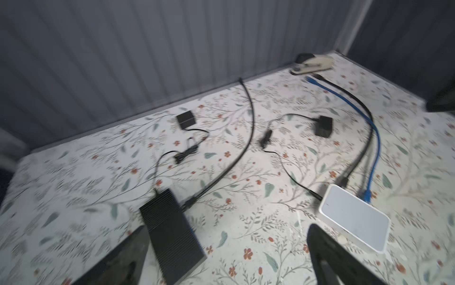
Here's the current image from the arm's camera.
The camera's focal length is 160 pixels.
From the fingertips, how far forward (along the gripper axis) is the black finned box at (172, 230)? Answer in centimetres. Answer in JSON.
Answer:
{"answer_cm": 13.4}
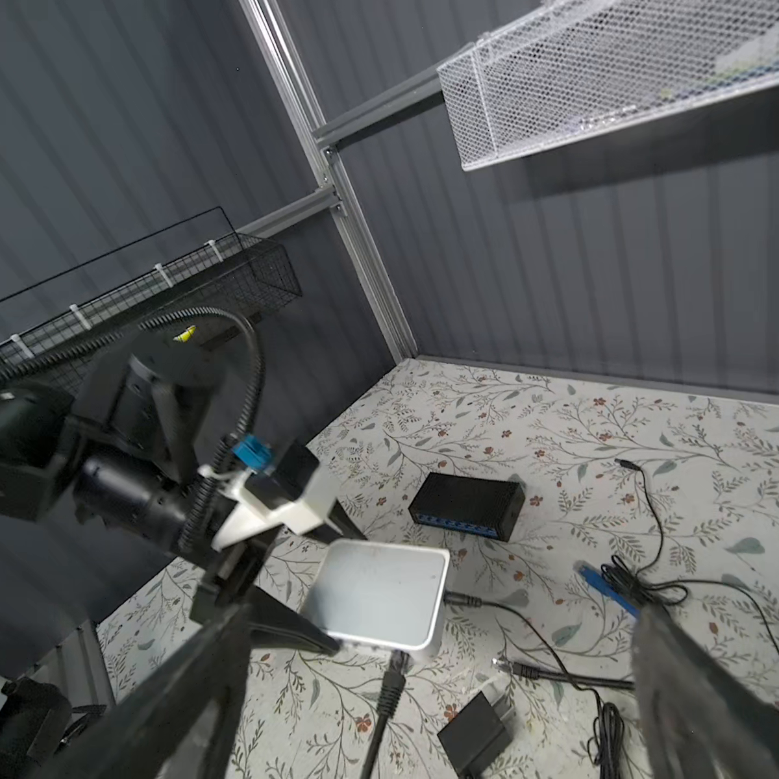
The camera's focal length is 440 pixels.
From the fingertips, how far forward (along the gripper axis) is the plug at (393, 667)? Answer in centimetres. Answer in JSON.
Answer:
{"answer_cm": 11.9}
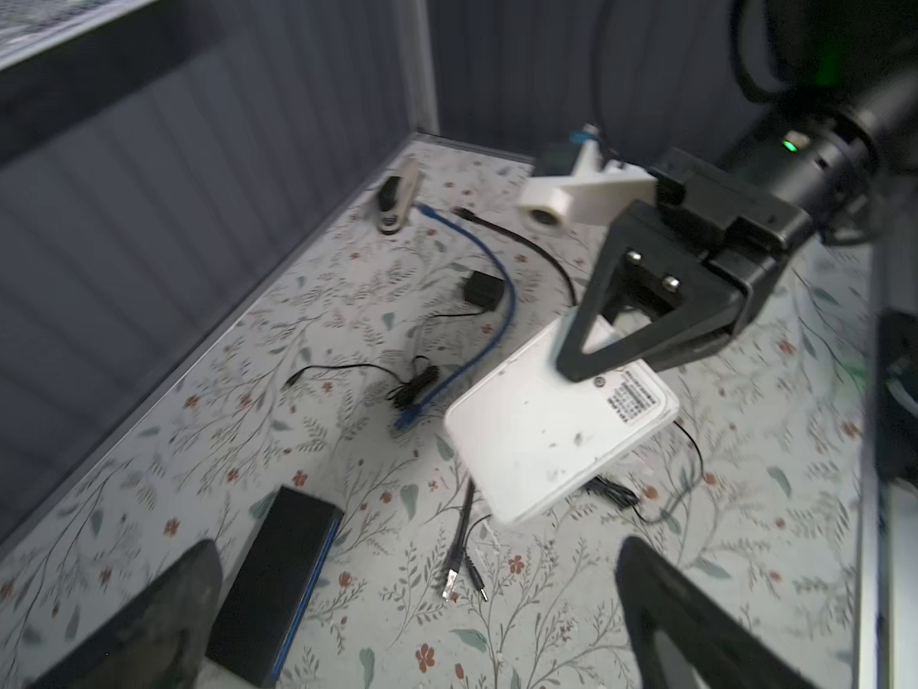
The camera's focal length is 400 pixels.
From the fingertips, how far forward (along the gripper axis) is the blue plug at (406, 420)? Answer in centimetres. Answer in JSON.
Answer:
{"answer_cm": 30.3}
